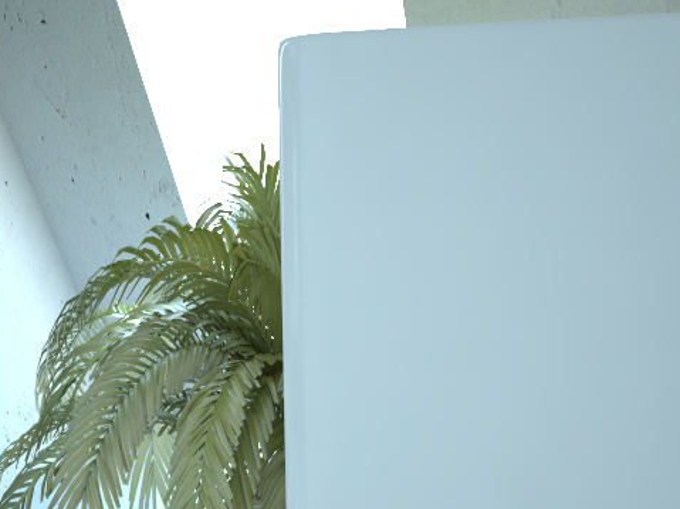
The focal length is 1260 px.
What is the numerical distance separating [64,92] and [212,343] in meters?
1.23

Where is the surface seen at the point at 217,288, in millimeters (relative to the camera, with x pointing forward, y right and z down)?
(2157, -210, 59)

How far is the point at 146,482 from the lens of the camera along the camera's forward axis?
275cm

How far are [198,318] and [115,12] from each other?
109 cm

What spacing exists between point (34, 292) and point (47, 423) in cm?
138

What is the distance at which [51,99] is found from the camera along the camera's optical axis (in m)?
3.17

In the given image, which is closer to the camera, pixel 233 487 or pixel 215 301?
pixel 233 487

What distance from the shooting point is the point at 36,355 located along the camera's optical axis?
3399mm

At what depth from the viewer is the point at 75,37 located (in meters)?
3.03

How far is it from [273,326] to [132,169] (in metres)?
1.21

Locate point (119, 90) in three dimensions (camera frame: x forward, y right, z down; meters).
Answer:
(3.11, -0.54, -0.40)

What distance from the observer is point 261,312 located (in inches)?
85.9

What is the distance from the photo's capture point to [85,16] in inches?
117

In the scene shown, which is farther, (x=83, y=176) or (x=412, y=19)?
(x=83, y=176)

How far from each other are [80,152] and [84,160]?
28 mm

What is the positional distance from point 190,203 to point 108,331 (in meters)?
1.26

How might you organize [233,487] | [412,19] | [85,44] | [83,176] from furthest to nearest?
[83,176], [85,44], [412,19], [233,487]

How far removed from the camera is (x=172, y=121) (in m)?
3.25

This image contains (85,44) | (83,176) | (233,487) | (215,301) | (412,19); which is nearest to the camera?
(233,487)

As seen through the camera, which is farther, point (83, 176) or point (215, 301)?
point (83, 176)

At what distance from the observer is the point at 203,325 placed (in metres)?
2.13

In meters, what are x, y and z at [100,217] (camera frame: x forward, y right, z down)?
(3.42, -0.65, -0.10)

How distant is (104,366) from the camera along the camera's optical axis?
2.00m
